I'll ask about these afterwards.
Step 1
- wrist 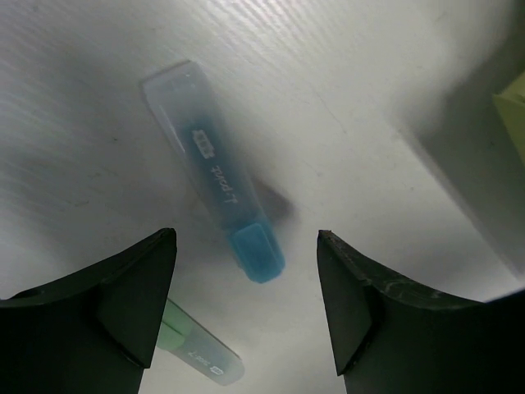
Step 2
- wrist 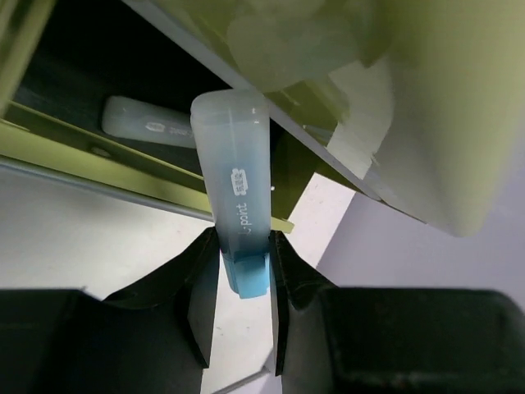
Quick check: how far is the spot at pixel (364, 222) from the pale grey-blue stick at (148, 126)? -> 54.2 cm
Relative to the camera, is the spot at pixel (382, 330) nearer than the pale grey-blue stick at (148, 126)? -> yes
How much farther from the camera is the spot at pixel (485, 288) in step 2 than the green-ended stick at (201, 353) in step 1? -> 32.9 cm
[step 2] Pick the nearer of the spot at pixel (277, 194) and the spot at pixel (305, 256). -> the spot at pixel (277, 194)
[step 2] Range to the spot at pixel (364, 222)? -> 65.2 cm
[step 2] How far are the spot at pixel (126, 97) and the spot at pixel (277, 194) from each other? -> 16.2 cm
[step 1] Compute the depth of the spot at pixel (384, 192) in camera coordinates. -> 18.6 cm
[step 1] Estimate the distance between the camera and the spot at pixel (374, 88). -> 14.7 cm
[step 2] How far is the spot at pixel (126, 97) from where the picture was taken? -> 20.3 cm
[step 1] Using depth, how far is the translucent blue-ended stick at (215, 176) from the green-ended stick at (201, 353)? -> 12.6 cm
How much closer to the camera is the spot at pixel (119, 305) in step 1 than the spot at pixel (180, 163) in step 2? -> 16.0 cm
